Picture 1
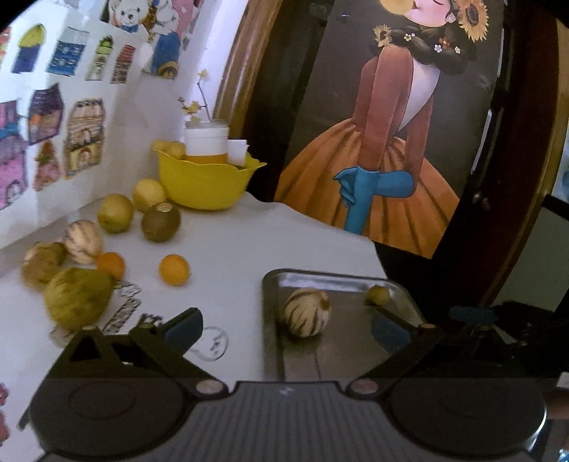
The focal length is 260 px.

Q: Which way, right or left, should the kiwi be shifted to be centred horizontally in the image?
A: Right
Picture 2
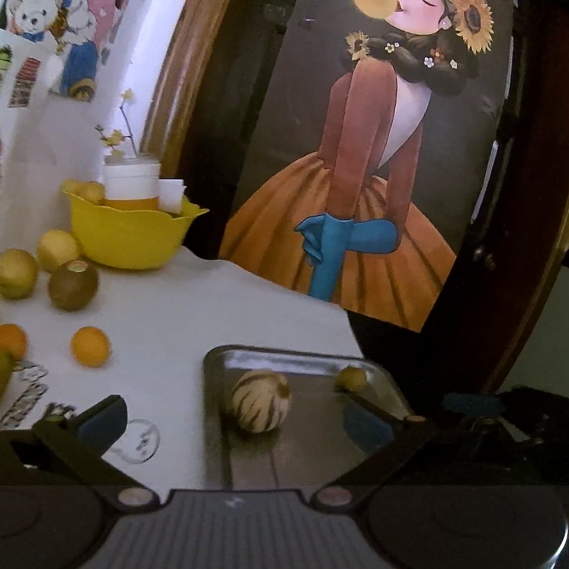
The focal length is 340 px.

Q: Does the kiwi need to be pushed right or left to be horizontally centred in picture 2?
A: Right
